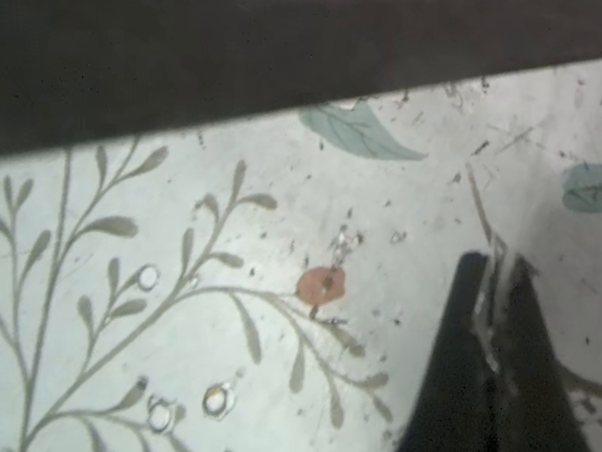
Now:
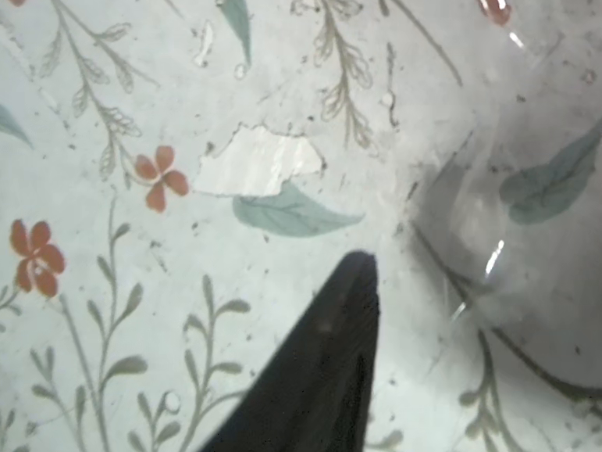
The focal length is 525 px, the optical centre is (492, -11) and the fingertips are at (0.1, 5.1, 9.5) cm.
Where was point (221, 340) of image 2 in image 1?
[231, 230]
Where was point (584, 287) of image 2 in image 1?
out of view
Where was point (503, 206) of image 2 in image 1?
[559, 188]
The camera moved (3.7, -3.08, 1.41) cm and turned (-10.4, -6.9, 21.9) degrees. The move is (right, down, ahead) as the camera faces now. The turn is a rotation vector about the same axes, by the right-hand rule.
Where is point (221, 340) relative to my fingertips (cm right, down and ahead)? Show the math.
Match in image 1: (231, 230)
Lens distortion: small
Without the rotation = (231, 230) rotated by (10.4, 6.9, -21.9) degrees = (398, 176)
Disparity in x = 398 − 221 = 177 px
Pixels from centre = 398 − 492 = -94 px
Depth = (focal length × move right − pixels from centre × move ahead) ÷ disparity = (525 × 3.7 − (-94) × 1.41) ÷ 177 = (1942.5 − (-132.54)) ÷ 177 = 2075.04 ÷ 177 = 11.7 cm
Right of the camera ≈ -6.1 cm
Down from the camera ≈ 7.3 cm
From the fingertips = (right, down, depth) − fingertips = (-6.1, 7.3, 11.7) − (0.1, 5.1, 9.5) = (-6.2, 2.2, 2.2) cm
Between the fingers? no
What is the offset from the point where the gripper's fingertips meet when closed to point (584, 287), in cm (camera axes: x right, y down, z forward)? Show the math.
Match in image 1: out of view, so can't triangulate
Depth by eye ≈ 10.0 cm
Right of the camera ≈ 1.8 cm
Down from the camera ≈ 5.3 cm
From the fingertips = (right, down, depth) − fingertips = (1.8, 5.3, 10.0) − (0.1, 5.1, 9.5) = (1.7, 0.2, 0.5) cm
Between the fingers? yes
